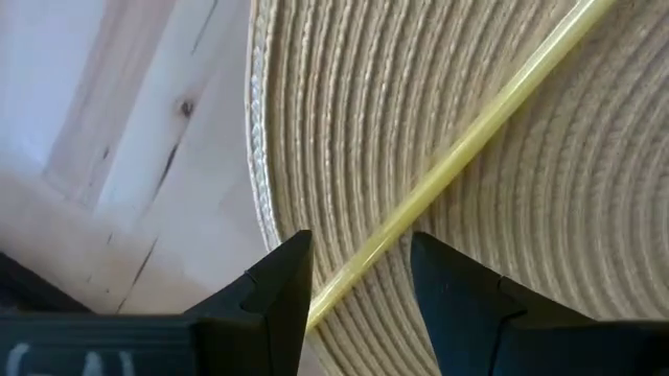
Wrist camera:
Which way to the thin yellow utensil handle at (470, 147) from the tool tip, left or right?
Right

